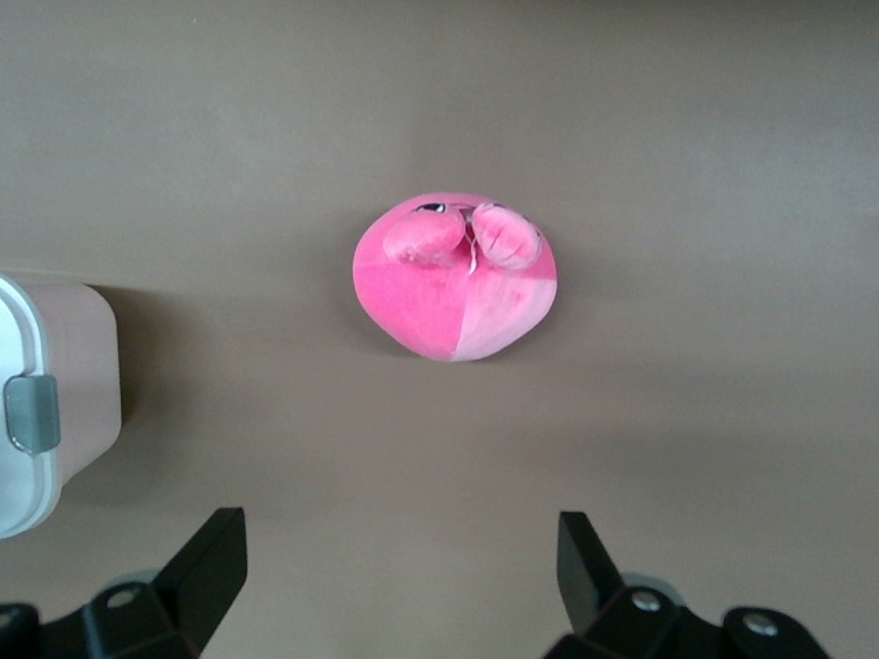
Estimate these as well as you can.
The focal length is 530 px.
How far are the pincers' tips from the toy seen at (453, 271)? Use cm. Round it. Digits only.
Answer:
27
I need the distance from the fingertips to the lid. Use cm. Round it. Digits only.
Answer:
43
